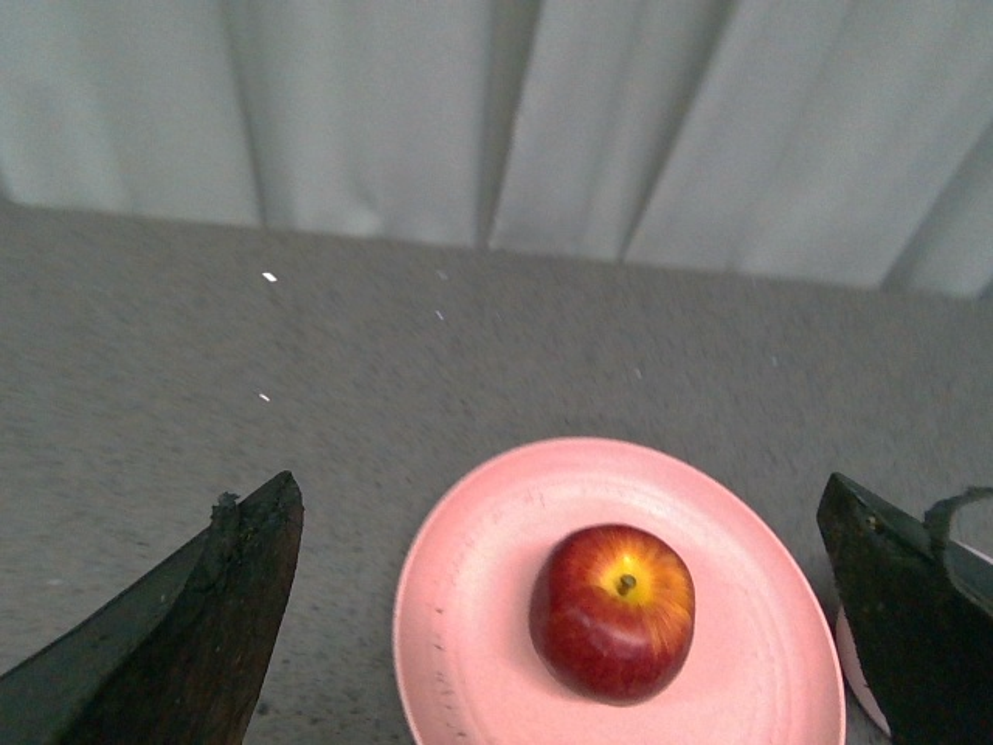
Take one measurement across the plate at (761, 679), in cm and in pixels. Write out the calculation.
Actual size ≈ 22.2 cm
Endpoints: (397, 591), (810, 591)
Size in the image = 810 − 397 = 413 px
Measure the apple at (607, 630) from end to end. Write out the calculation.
Actual size ≈ 7.7 cm
Endpoints: (586, 694), (641, 529)
Size in the image = √((641 − 586)² + (694 − 529)²) = 174 px
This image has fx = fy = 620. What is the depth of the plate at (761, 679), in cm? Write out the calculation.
Depth = focal length × actual size ÷ size in the image = 620 × 22.2 ÷ 413 = 33.3 cm
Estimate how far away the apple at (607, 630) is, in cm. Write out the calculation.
Depth = focal length × actual size ÷ size in the image = 620 × 7.7 ÷ 174 = 27.4 cm
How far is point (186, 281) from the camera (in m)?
0.485
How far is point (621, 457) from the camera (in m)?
0.386
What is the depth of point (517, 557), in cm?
35.0
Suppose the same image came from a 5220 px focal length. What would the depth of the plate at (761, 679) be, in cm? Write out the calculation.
Depth = focal length × actual size ÷ size in the image = 5220 × 22.2 ÷ 413 = 280.6 cm
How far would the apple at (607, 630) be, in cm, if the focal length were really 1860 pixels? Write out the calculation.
Depth = focal length × actual size ÷ size in the image = 1860 × 7.7 ÷ 174 = 82.3 cm
